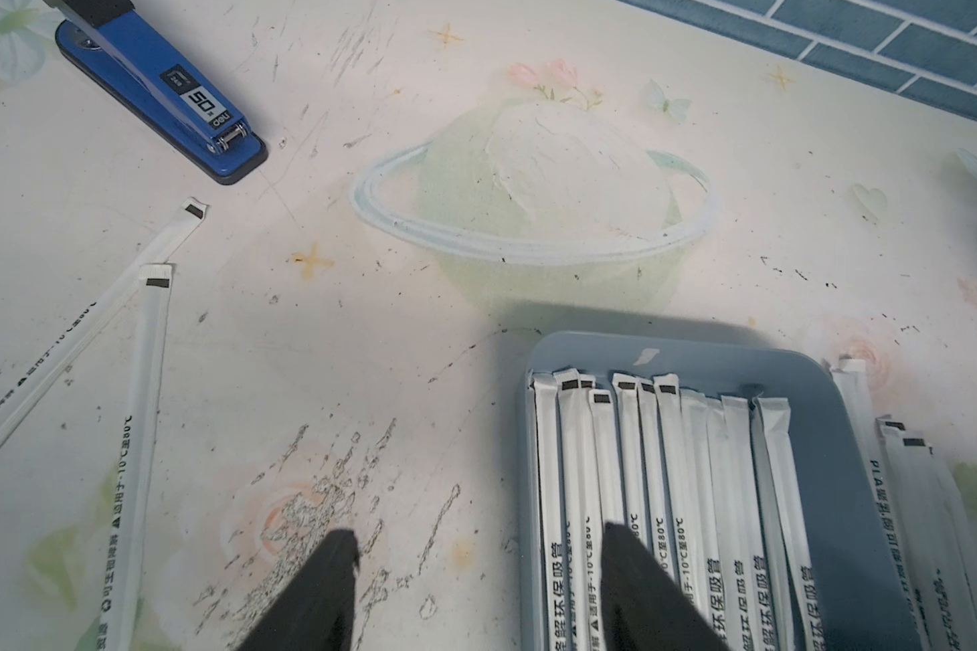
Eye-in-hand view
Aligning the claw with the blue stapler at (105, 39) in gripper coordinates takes 20.2 centimeters to the left and 8.6 centimeters up.
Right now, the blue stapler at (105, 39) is 30.4 centimeters from the gripper tips.
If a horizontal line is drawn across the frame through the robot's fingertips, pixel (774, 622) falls below it.
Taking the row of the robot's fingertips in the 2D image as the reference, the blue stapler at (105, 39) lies above it.
